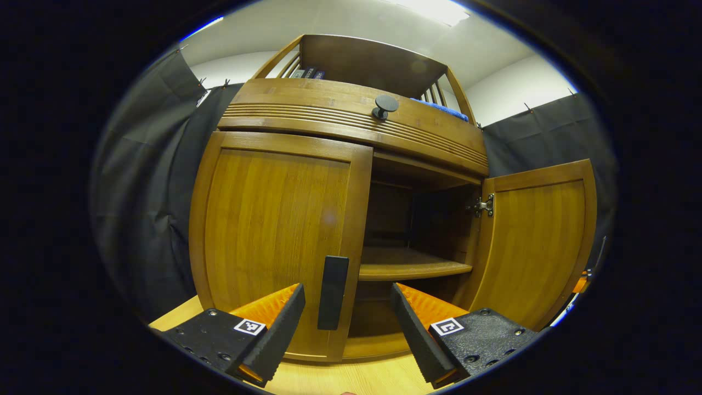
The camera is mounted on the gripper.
Operator: Say whether the spot at (269, 323) is located less than 3.6 centimeters from the camera that shot this. (yes/no)
Robot: No
Operator: How far is the spot at (289, 316) from where the picture was taken? Report lengths in cm. A rough figure will do.
Robot: 9 centimeters
Operator: Nearer to camera: the spot at (291, 322), or the spot at (268, 323)?
Robot: The spot at (268, 323)
Operator: Is the spot at (274, 315) in excess of 19 centimeters from the lens? (yes/no)
Robot: No
Operator: What's the range from the camera to the spot at (277, 317)? Report lengths in cm. A rough figure will do.
Robot: 8 centimeters
Operator: How far from the camera would you say the spot at (276, 317) is? Report lengths in cm. A rough figure will do.
Robot: 8 centimeters
